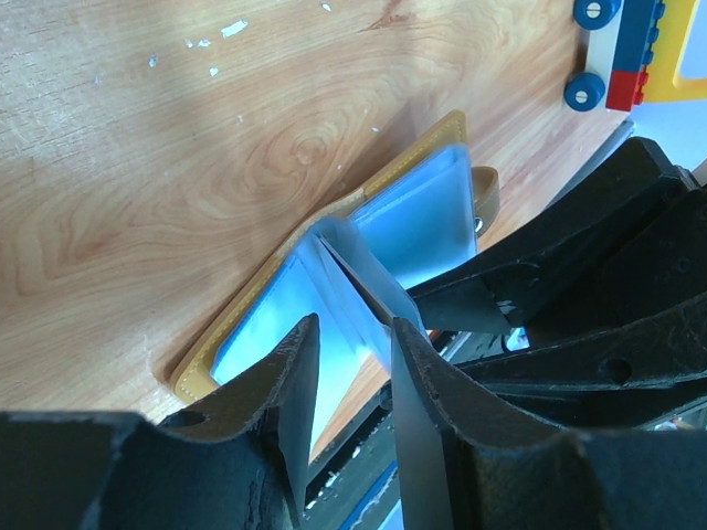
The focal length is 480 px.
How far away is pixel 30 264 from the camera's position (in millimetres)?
112

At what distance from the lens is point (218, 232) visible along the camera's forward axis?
152 millimetres

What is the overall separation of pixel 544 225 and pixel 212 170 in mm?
120

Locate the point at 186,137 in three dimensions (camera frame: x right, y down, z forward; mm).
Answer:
(-46, -35, 132)

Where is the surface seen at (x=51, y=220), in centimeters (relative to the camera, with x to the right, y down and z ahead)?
(-7.1, -1.0, 11.2)

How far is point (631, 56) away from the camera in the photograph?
337mm

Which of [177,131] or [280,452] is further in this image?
[177,131]

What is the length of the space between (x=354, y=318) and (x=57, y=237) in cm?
9.9

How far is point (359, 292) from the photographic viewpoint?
165mm

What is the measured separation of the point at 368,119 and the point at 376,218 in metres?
0.039

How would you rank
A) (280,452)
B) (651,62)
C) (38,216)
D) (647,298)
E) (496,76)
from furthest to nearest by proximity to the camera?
(651,62), (496,76), (647,298), (38,216), (280,452)

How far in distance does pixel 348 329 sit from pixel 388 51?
11.1 cm

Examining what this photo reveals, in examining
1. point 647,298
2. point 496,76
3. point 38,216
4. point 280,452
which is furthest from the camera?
point 496,76

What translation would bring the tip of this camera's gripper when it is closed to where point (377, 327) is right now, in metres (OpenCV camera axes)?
(0.008, 0.002, 0.010)

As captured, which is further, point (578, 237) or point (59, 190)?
point (578, 237)

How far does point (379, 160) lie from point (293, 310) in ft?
0.245

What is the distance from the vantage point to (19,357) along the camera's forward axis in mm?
117

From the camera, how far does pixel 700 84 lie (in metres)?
0.341

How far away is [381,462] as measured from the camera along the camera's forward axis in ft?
1.091

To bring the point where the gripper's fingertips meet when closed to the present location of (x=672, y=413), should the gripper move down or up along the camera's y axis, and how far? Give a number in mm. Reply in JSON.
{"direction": "down", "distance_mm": 28}

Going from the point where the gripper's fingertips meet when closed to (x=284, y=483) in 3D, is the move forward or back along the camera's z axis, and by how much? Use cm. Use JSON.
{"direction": "back", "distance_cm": 7.5}

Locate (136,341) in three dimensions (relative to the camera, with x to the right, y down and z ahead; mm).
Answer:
(-65, 23, 142)

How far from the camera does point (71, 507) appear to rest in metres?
0.030

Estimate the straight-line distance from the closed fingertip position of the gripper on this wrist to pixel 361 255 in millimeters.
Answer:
36

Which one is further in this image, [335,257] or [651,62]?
[651,62]

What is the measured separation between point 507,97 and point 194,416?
276 millimetres

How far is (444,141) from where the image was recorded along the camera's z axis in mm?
201
